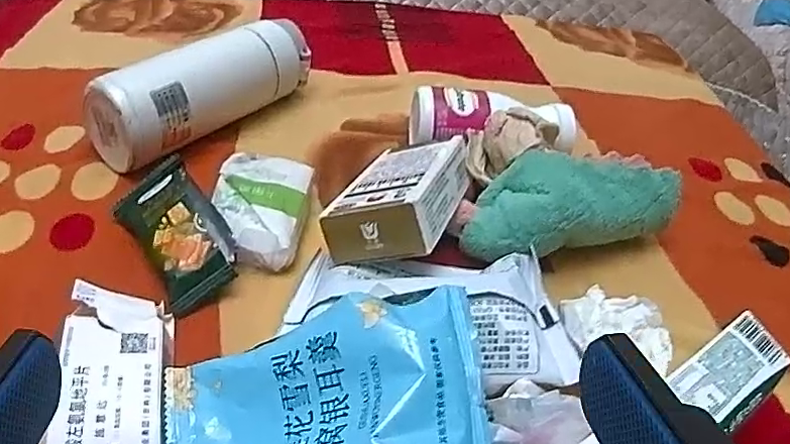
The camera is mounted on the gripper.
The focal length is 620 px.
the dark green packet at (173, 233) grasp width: 2 in
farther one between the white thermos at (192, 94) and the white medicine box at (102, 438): The white thermos
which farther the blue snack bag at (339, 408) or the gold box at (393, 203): The gold box
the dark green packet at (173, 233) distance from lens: 12 in
